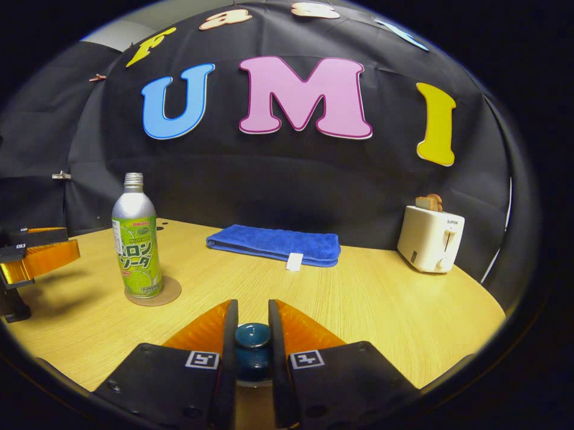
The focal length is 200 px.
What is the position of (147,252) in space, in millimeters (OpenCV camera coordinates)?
(-183, 57, 200)

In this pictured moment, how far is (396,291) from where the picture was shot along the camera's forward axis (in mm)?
322

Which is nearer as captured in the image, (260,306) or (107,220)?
(260,306)

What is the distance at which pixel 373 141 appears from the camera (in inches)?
19.14

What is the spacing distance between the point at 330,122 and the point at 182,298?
1.948 feet

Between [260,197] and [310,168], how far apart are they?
19.6 centimetres

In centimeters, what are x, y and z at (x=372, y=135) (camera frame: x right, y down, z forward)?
(26.2, -25.9, 47.9)

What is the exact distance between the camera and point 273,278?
36.5cm

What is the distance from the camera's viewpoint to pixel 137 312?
0.170m

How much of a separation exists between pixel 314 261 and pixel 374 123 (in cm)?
47.3

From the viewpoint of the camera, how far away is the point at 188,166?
0.612 meters

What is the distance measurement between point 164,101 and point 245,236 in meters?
0.652

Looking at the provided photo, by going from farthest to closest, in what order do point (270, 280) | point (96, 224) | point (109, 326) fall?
point (96, 224) → point (270, 280) → point (109, 326)

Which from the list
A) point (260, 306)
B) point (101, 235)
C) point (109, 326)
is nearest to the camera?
point (109, 326)

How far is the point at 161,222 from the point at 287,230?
546mm

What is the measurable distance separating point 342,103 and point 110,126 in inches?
40.23

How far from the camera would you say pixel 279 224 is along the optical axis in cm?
65.3

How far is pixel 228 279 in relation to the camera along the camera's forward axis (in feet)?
1.102

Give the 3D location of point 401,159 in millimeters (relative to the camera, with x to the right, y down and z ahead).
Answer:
(357, -190, 486)

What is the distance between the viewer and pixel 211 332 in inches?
3.16

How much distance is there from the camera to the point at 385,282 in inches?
14.45

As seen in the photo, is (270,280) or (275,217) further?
(275,217)

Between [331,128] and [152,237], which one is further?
[331,128]
